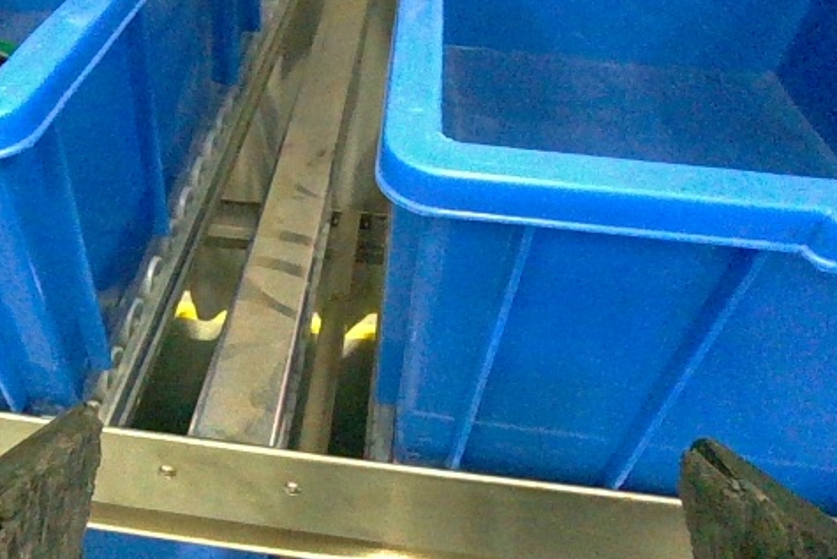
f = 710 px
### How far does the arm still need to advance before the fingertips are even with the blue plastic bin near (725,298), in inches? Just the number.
3.8

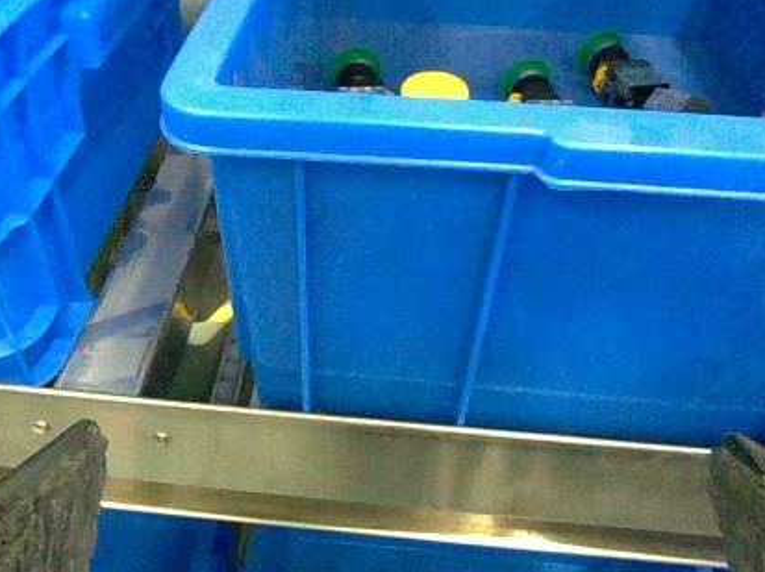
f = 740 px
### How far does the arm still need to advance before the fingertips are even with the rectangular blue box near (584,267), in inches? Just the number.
5.3

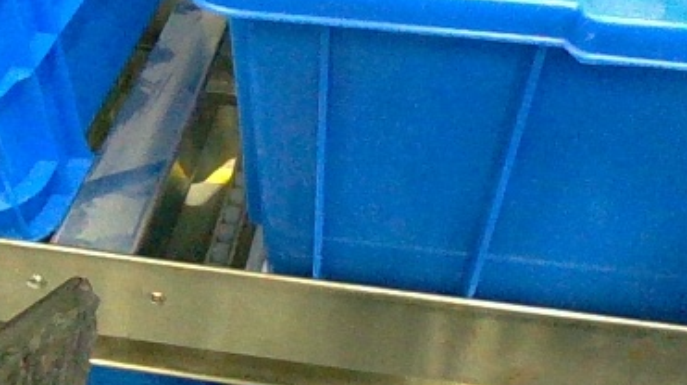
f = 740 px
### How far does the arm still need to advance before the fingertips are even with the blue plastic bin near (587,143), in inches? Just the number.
5.5

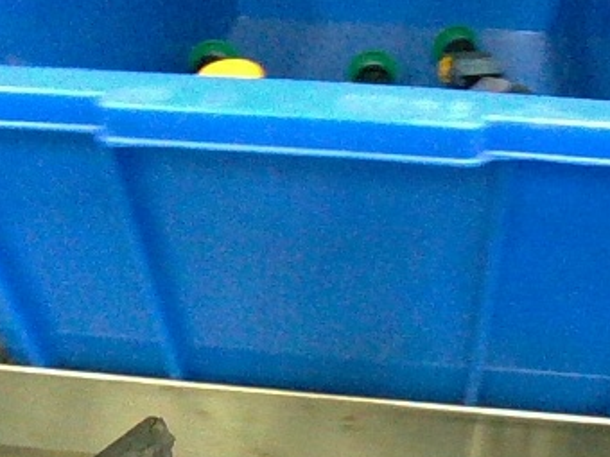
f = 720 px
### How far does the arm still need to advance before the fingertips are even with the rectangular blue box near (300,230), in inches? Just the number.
5.9

